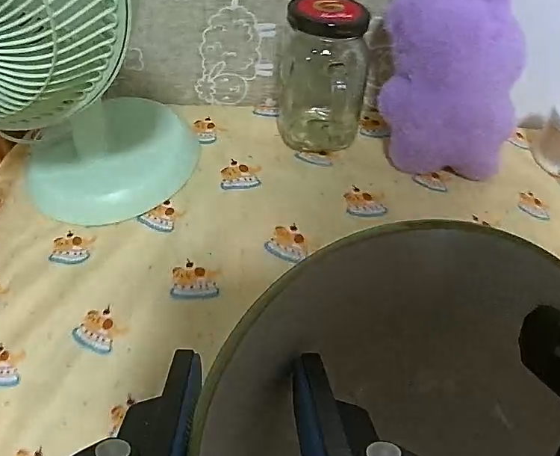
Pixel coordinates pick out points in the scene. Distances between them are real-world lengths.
Going straight from the spot at pixel <168, 256> to the spot at pixel <495, 296> covers 27.8 cm.
Going straight from the spot at pixel <302, 231> to the spot at pixel <394, 287> covers 25.9 cm.
Going straight from the spot at pixel <472, 447> to the spot at pixel <306, 66> covers 32.4 cm.
